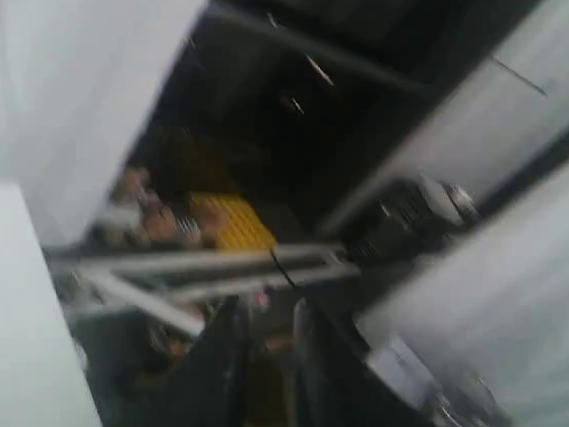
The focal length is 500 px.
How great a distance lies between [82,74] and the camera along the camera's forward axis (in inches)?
21.70

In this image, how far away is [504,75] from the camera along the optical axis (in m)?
1.675

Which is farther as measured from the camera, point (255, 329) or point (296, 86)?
point (296, 86)

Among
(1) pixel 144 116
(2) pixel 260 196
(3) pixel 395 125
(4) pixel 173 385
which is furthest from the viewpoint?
(2) pixel 260 196

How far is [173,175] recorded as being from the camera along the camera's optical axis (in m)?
1.772

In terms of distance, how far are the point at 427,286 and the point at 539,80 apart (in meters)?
0.873

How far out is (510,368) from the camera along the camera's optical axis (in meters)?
1.244

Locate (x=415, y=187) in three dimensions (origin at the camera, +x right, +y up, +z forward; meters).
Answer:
(0.444, 0.089, 1.722)

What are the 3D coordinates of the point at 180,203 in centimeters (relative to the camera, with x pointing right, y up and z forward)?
(-35.3, 3.3, 168.4)

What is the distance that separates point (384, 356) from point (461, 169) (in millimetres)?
941

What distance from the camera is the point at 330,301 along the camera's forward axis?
5.292 feet

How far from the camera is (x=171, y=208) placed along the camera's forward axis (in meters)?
1.642

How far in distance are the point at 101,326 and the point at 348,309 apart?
2.659 feet

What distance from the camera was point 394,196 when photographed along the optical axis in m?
1.777

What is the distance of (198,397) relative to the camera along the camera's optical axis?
76 millimetres

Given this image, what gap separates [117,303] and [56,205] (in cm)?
44.1

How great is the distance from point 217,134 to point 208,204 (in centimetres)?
54.7

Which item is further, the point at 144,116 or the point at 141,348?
the point at 141,348

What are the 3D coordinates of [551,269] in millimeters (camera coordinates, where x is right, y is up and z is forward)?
(632, -133, 1221)

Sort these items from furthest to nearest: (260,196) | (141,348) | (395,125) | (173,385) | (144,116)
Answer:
(260,196)
(395,125)
(141,348)
(144,116)
(173,385)

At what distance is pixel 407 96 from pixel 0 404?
5.296ft

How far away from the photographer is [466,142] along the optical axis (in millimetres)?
1848

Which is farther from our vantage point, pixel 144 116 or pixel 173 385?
pixel 144 116
